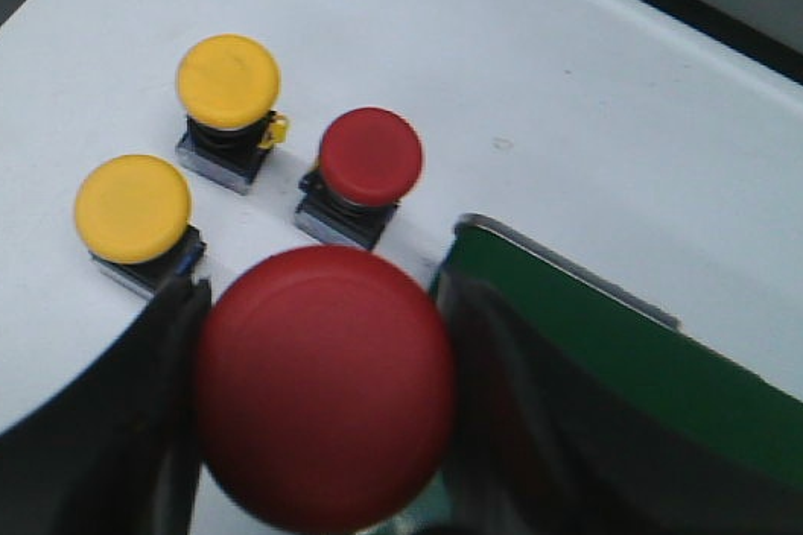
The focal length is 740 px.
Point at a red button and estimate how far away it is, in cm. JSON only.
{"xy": [323, 386], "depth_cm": 10.0}
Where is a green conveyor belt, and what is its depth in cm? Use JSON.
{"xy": [624, 359], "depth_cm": 25.1}
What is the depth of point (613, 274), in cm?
33.6
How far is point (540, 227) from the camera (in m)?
0.342
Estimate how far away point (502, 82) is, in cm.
37.1
